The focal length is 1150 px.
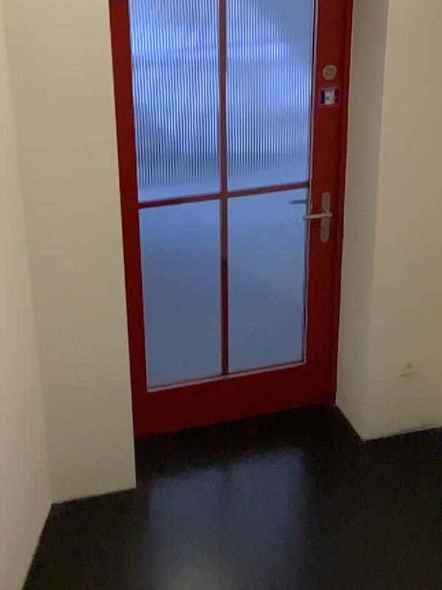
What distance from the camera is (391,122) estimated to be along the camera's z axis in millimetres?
4489

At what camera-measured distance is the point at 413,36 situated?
430cm

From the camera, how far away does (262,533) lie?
4586 millimetres

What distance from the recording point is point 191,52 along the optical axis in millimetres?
4782

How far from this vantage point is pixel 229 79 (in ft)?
16.0
